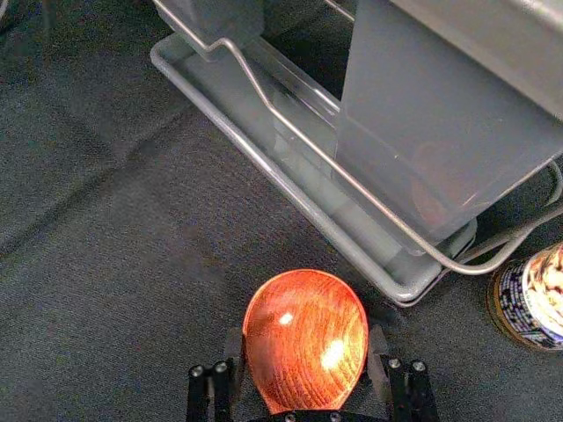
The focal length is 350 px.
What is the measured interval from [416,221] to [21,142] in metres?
0.26

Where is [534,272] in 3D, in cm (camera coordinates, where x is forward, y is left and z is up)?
(14.6, -10.8, -2.6)

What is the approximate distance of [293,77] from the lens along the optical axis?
230 millimetres

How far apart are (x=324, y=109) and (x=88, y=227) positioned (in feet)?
0.55

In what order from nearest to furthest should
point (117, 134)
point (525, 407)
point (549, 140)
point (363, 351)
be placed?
point (549, 140), point (363, 351), point (525, 407), point (117, 134)

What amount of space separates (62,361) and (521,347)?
0.25 meters

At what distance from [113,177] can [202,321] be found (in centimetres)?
11.1

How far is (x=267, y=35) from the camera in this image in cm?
25.7

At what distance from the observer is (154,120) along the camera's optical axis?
0.781ft

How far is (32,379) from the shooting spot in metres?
0.19

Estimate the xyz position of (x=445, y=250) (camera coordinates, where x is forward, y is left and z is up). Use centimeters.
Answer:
(18.4, -8.8, -2.1)

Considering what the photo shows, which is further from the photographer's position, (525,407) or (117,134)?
(117,134)

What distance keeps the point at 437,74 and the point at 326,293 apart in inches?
4.07

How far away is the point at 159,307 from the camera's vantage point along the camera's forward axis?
0.20 metres

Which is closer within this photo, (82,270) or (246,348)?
(246,348)

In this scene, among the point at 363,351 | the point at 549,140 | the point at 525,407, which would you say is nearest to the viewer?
the point at 549,140

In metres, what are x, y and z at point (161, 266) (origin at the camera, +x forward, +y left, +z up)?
(0.204, 0.070, -0.033)

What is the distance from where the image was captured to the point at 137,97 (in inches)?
9.67

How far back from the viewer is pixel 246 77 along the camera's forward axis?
9.25 inches

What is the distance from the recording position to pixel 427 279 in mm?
174

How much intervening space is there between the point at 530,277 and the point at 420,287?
0.05m

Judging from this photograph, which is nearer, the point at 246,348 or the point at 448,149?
the point at 448,149

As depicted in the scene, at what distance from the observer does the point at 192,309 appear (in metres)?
0.20
